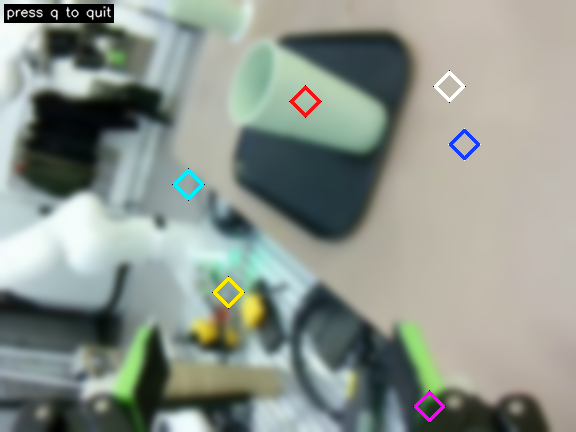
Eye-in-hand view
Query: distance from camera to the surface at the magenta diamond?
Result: about 9.6 centimetres
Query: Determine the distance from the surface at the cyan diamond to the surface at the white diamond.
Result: about 250.3 centimetres
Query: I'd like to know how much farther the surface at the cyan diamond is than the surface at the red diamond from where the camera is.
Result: about 237.6 centimetres
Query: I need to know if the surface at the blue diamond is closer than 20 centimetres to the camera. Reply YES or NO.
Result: NO
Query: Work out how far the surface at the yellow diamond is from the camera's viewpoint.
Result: about 86.5 centimetres
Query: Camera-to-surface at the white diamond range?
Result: about 38.6 centimetres
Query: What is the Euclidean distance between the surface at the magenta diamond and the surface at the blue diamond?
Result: about 32.1 centimetres
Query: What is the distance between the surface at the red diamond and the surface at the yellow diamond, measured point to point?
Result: about 57.7 centimetres
